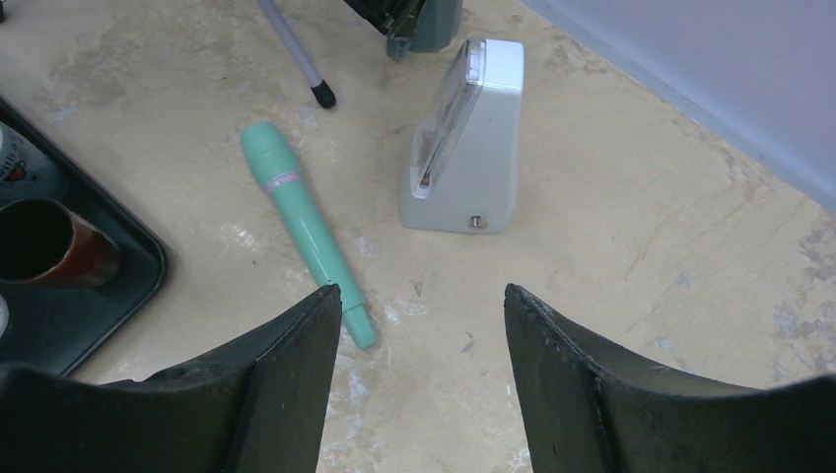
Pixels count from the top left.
> From the wrist camera's view, if the gripper slides left, is it moving away from or toward the brown cup?
toward
> Which side should I shove the brown cup from, left or right, so it slides out of the frame across the closer side edge?
right
